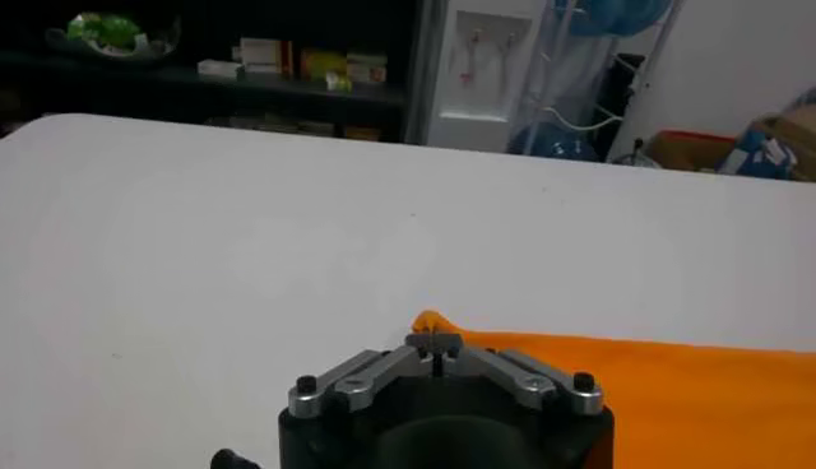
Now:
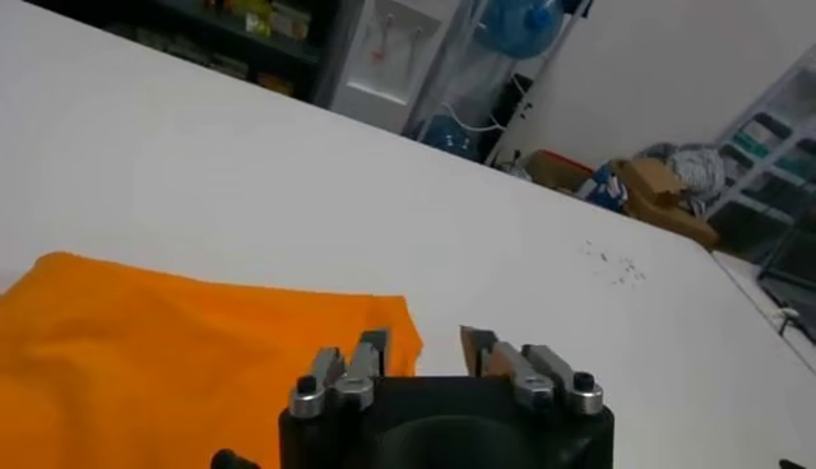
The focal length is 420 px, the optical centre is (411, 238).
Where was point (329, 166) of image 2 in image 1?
[544, 235]
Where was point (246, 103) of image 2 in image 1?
[401, 172]
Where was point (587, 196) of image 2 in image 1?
[738, 171]
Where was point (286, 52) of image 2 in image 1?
[371, 100]
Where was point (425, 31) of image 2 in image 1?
[517, 35]
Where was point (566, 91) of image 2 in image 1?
[682, 56]
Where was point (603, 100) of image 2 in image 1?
[732, 53]
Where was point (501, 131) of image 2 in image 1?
[619, 122]
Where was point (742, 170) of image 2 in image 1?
out of view
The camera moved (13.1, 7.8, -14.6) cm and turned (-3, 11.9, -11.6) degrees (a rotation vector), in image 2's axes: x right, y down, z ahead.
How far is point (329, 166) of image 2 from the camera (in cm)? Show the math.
In image 1: (544, 235)
Lens distortion: small
Corrected for the turn = (544, 235) rotated by (3, -11.9, 11.6) degrees = (453, 231)
Shift in x = 453 − 329 = 124 px
Pixels from centre = 453 − 411 = 42 px
Depth = (focal length × move right − pixels from centre × move ahead) / shift = (420 × 13.1 − 42 × (-14.6)) / 124 = (5502 − (-613.2)) / 124 = 6115.2 / 124 = 49.3 cm
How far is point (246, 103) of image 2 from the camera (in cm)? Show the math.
In image 1: (401, 172)
Lens distortion: small
Corrected for the turn = (401, 172) rotated by (3, -11.9, 11.6) degrees = (328, 138)
Shift in x = 328 − 246 = 82 px
Pixels from centre = 328 − 411 = -83 px
Depth = (focal length × move right − pixels from centre × move ahead) / shift = (420 × 13.1 − (-83) × (-14.6)) / 82 = (5502 − 1211.8) / 82 = 4290.2 / 82 = 52.3 cm
